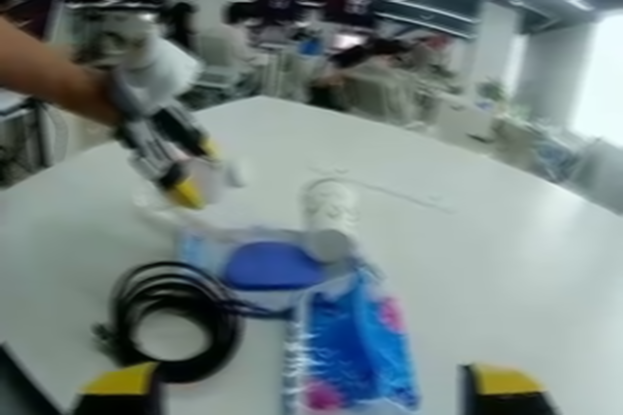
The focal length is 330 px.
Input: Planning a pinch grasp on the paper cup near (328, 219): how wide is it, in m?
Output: 0.058 m
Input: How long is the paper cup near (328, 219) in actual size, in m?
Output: 0.102 m
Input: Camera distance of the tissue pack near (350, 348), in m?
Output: 0.253 m
